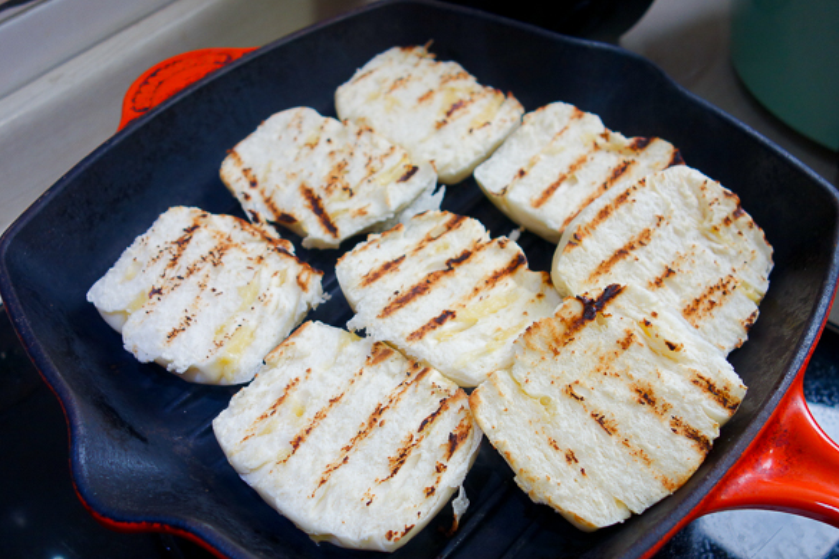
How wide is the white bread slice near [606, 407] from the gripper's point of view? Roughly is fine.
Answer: 3 inches
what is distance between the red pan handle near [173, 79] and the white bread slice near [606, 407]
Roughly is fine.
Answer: 10 inches
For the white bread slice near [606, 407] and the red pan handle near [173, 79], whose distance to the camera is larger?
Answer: the red pan handle
